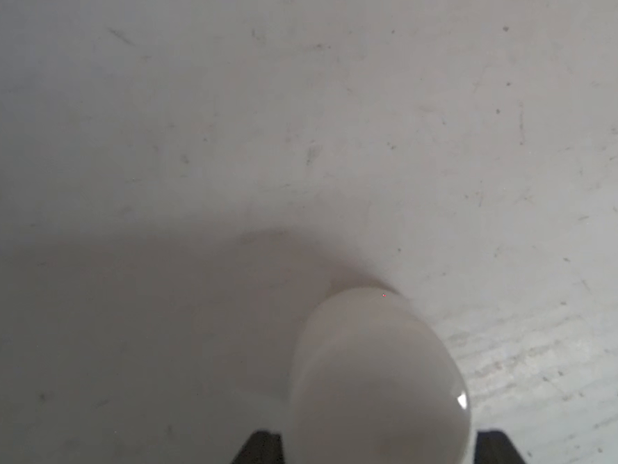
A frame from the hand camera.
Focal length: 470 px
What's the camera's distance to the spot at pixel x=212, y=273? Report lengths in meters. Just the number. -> 0.117
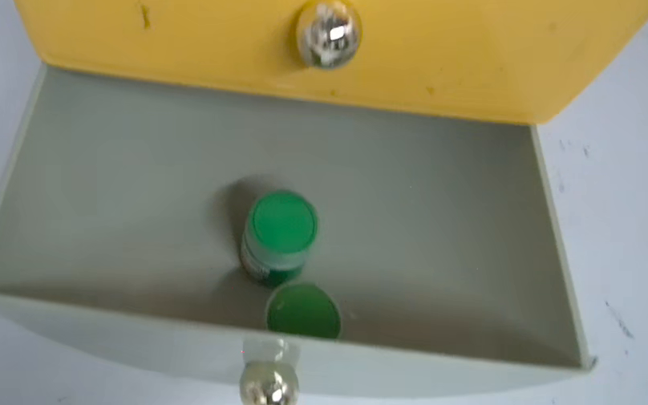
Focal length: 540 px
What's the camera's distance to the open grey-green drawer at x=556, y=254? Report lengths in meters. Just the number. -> 0.222
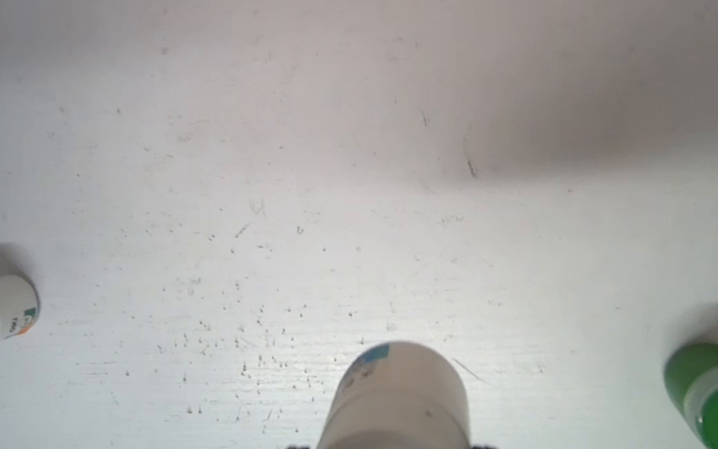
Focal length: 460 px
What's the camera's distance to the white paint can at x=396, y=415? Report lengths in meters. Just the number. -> 0.083
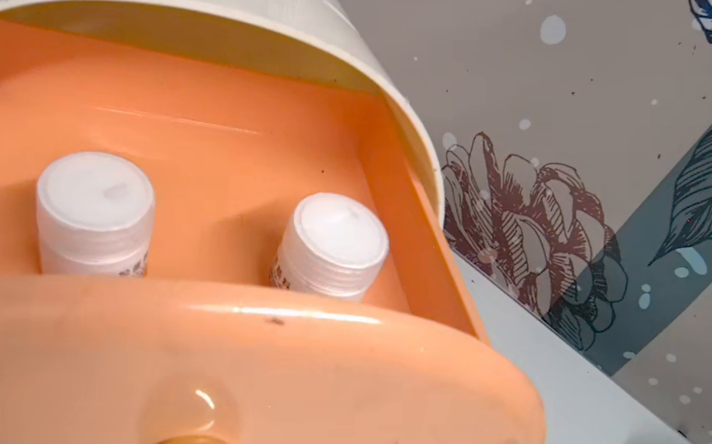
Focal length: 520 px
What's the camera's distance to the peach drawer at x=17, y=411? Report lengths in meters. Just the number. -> 0.083
